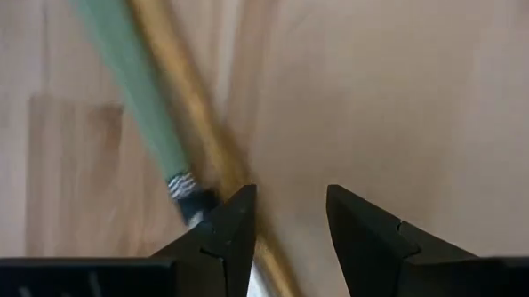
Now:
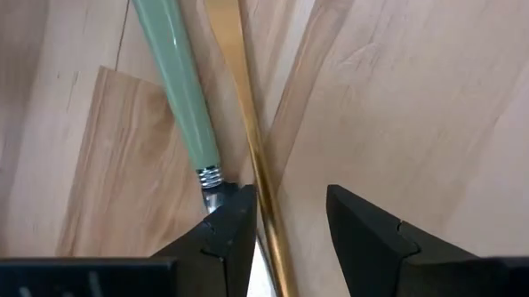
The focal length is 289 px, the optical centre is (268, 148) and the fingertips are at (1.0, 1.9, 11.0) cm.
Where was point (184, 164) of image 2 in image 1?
[141, 181]
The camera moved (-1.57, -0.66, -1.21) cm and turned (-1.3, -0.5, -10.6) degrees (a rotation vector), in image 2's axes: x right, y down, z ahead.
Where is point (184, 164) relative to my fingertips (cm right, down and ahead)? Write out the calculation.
In image 1: (141, 181)
Lens distortion: small
With the camera's turn undone = (141, 181) rotated by (1.3, 0.5, 10.6) degrees = (141, 151)
Shift in x = 141 - 184 = -43 px
Pixels from centre = 141 - 268 = -127 px
Depth = (focal length * move right - pixels from centre * move ahead) / shift = (289 * (-1.57) - (-127) * (-1.21)) / (-43) = (-453.73 - 153.67) / (-43) = -607.4 / (-43) = 14.1 cm
Right of the camera = (x - centre x) * depth / focal length = (184 - 268) * 14.1 / 289 = -4.1 cm
Down from the camera = (y - centre y) * depth / focal length = (164 - 148) * 14.1 / 289 = 0.8 cm
From the fingertips = (right, down, depth) - fingertips = (-4.1, 0.8, 14.1) - (1.0, 1.9, 11.0) = (-5.1, -1.1, 3.1) cm
Between the fingers? no
